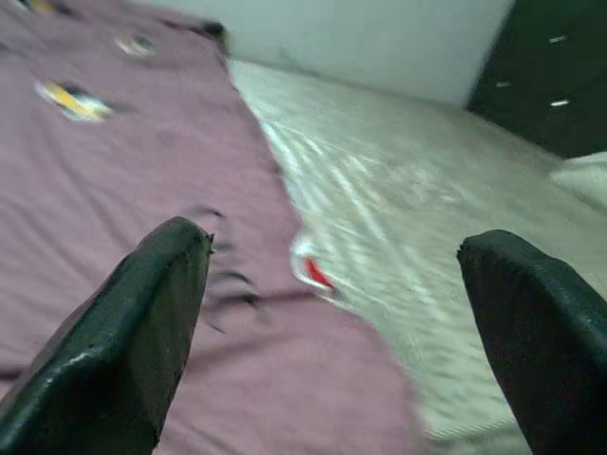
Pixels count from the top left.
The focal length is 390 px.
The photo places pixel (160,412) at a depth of 7.4 cm.
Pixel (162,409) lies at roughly 7.5 cm from the camera.
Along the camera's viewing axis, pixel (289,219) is 42.4 cm out.
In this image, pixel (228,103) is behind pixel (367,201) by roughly 15.6 cm.
